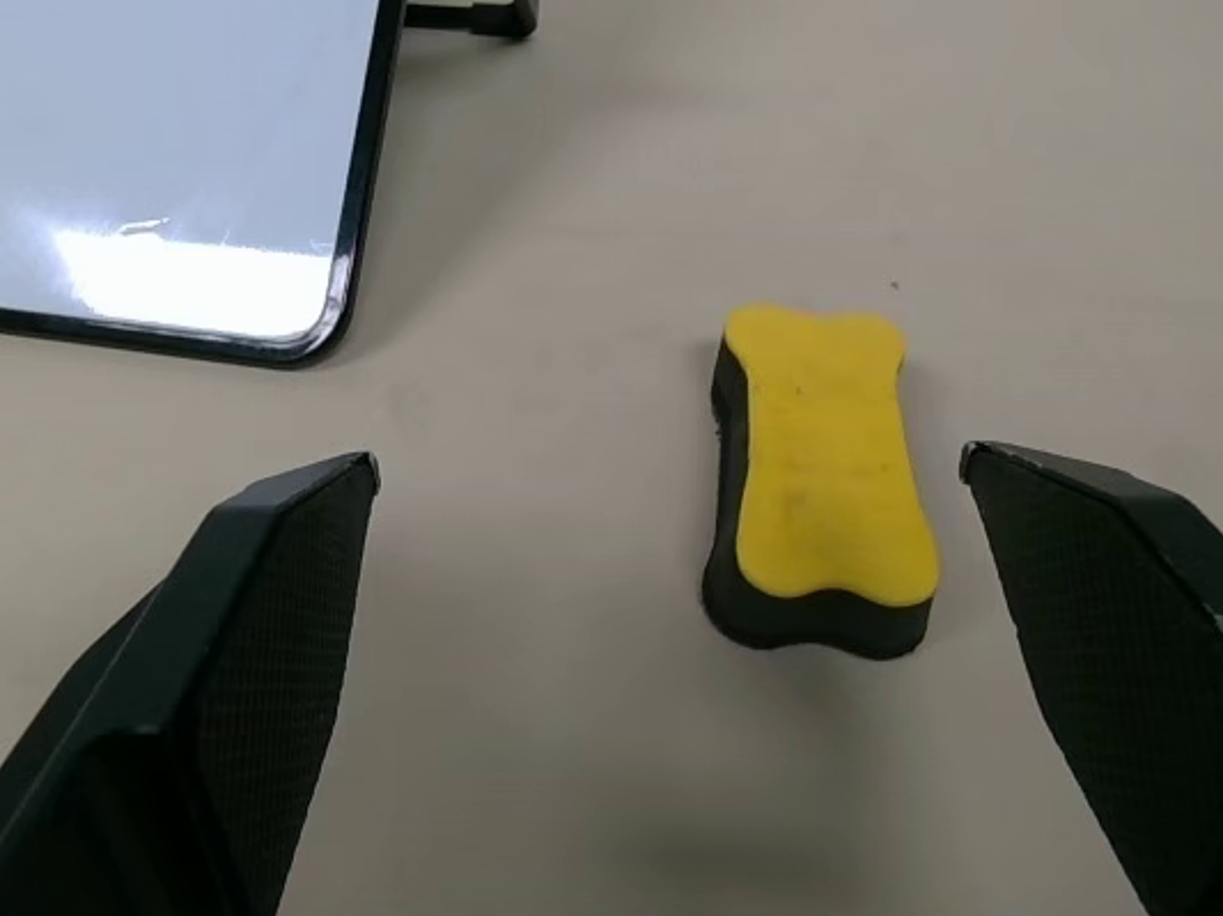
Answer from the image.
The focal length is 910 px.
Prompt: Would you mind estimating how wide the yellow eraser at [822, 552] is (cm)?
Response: Something like 3.3 cm.

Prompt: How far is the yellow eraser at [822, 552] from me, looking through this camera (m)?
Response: 0.147 m or so.

